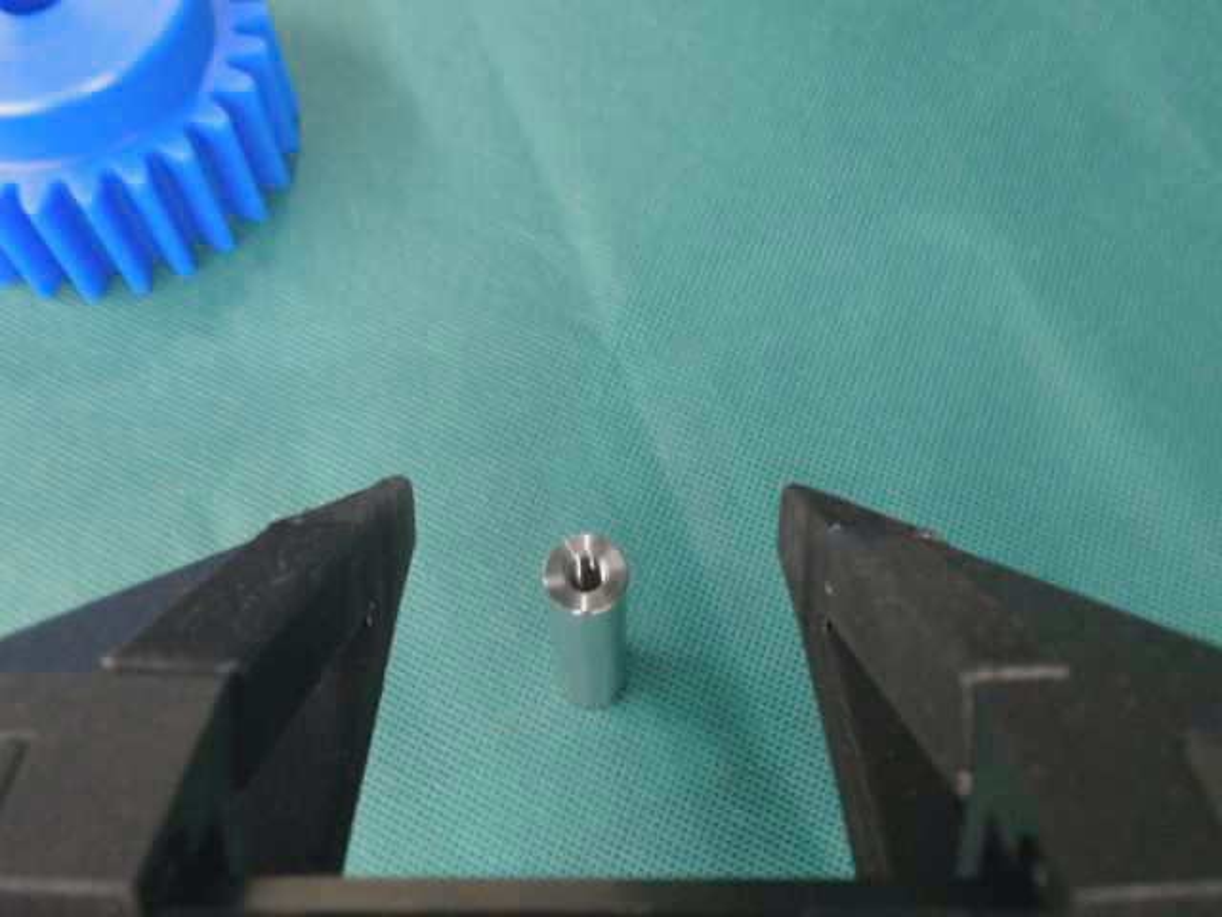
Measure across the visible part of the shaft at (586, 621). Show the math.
Physical size: about 1.1 cm
Edge pixels: (550, 621), (625, 621)
Size in the image = 625 - 550 = 75 px
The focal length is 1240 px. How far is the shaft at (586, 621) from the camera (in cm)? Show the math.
Depth = focal length * physical size / size in the image = 1240 * 1.1 / 75 = 18.2 cm
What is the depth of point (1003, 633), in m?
0.10
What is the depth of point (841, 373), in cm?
23.9
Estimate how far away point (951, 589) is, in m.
0.11
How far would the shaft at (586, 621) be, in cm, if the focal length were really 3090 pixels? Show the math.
Depth = focal length * physical size / size in the image = 3090 * 1.1 / 75 = 45.3 cm
